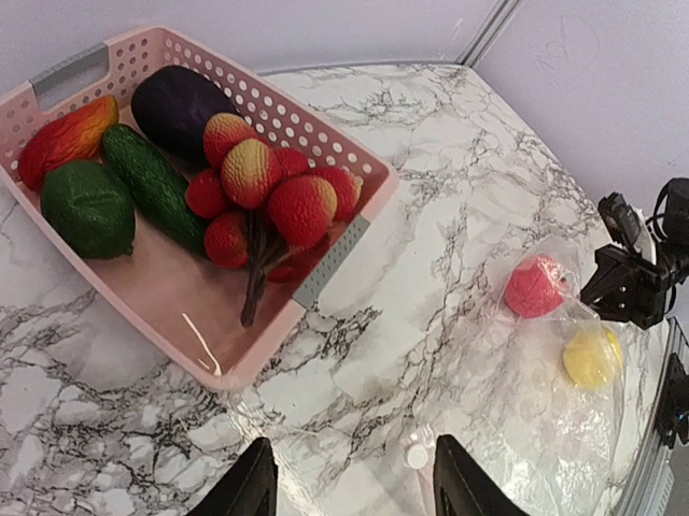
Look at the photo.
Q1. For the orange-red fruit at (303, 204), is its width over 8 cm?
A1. No.

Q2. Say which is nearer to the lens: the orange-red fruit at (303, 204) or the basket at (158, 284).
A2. The orange-red fruit.

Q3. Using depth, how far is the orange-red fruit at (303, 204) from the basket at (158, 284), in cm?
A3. 14.0 cm.

